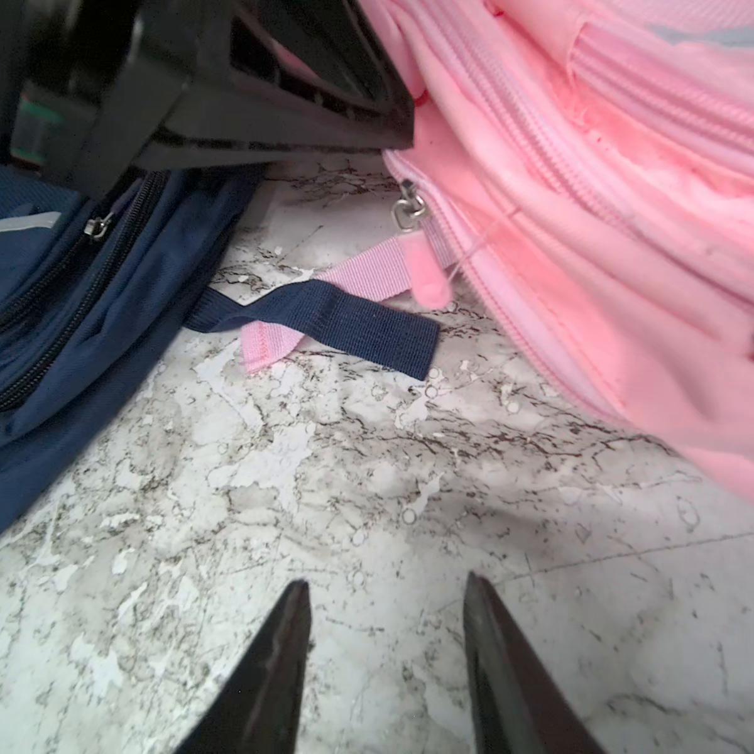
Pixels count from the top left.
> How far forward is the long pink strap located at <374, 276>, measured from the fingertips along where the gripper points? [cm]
The long pink strap located at <374, 276>: 10.9 centimetres.
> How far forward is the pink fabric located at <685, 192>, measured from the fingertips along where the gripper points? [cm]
The pink fabric located at <685, 192>: 4.9 centimetres.
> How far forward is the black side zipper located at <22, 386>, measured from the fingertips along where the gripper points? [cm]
The black side zipper located at <22, 386>: 9.1 centimetres.
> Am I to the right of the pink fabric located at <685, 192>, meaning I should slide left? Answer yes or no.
no
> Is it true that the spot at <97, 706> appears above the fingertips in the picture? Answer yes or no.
No.
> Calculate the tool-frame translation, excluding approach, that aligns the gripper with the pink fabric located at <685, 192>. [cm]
You'd move 7.1 centimetres to the right and 7.8 centimetres up.
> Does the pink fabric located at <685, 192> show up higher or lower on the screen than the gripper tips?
In the picture, the pink fabric located at <685, 192> appears higher than the gripper tips.
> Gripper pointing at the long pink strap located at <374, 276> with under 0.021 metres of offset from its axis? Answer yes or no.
no
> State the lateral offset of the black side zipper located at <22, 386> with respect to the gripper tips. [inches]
Best guess: 6.1 inches to the left.
